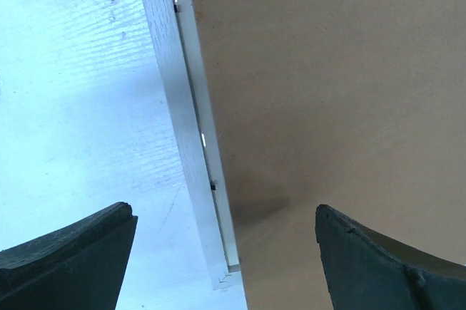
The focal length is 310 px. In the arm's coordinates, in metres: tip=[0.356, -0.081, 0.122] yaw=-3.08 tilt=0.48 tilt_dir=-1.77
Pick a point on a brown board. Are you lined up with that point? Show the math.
Brown board: at (375, 93)
Going straight down, the gripper lands at: (211, 143)
Gap right in the image: about 0.129 m
Gap up in the image: about 0.037 m
Image right, in the arm's axes = (cos(yaw), sin(yaw)) = (cos(-3.08), sin(-3.08)) = (-0.998, -0.062)
Image up, in the arm's axes = (-sin(yaw), cos(yaw)) = (0.062, -0.998)
Move = gap right * image right + gap up * image up = 0.129 * (-0.998, -0.062) + 0.037 * (0.062, -0.998) = (-0.126, -0.045) m
New position = tip + move = (0.356, -0.081) + (-0.126, -0.045) = (0.230, -0.126) m
Length of the move = sqrt((-0.126)^2 + (-0.045)^2) = 0.134 m
Lined up (within 0.02 m)? 0.134 >= 0.02, so no
